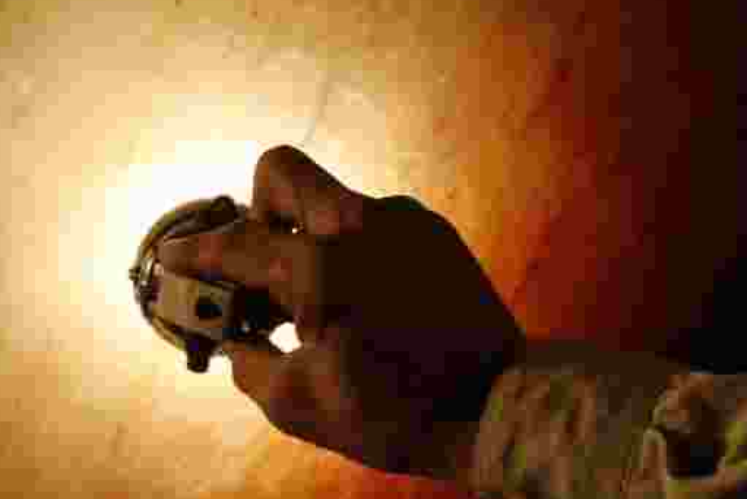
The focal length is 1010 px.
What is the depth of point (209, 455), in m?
0.549
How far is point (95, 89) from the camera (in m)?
0.467
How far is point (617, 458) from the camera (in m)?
0.361
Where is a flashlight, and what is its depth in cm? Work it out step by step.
Position in the image: (198, 296)
Edges: (167, 212), (221, 344)
Span in pixels = sqrt((221 - 167)^2 + (344 - 212)^2) = 143 px
True span: about 6.0 cm
Distance = focal length * true span / span in pixels = 1010 * 6.0 / 143 = 42.4 cm
